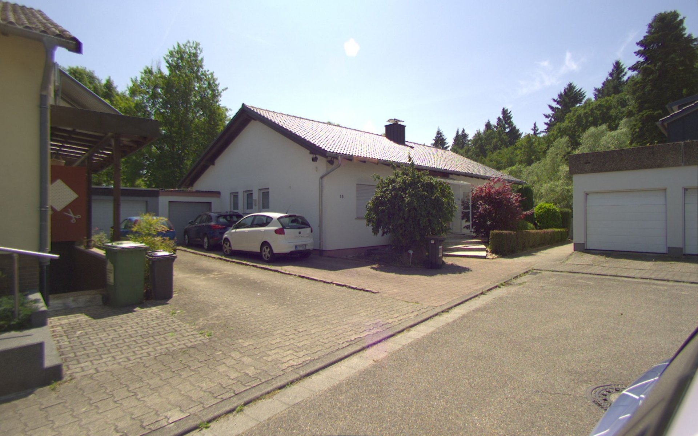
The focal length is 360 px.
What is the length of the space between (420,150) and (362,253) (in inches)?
380

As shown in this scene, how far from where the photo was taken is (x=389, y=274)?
9.39m

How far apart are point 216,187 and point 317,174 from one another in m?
8.95

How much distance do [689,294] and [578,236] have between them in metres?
7.30

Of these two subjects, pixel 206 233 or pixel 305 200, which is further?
pixel 206 233

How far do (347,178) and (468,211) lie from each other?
6916 millimetres

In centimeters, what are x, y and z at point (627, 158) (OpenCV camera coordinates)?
(980, -183, 1249)

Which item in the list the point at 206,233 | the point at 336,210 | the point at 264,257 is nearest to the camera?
the point at 264,257

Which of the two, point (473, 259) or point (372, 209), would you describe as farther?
point (473, 259)

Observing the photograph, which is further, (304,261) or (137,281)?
(304,261)

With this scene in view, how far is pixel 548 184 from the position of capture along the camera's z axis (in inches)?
1895

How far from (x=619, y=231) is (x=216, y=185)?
18.5 m

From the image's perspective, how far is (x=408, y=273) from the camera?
31.4 feet

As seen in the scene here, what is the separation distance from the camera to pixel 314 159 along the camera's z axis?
42.5ft

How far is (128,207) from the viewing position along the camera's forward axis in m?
17.1

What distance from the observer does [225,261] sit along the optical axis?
12197 mm

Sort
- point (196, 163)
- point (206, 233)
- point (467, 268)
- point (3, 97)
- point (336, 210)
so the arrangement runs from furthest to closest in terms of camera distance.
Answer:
point (196, 163)
point (206, 233)
point (336, 210)
point (467, 268)
point (3, 97)

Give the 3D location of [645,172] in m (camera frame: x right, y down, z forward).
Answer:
(10.21, -1.36, 12.23)

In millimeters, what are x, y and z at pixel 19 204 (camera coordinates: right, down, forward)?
(-5059, -148, 5620)

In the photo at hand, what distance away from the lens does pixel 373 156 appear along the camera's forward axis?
44.8ft

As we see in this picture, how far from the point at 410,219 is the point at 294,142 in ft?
21.0

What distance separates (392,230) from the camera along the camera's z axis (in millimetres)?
10970

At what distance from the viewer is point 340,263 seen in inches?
442
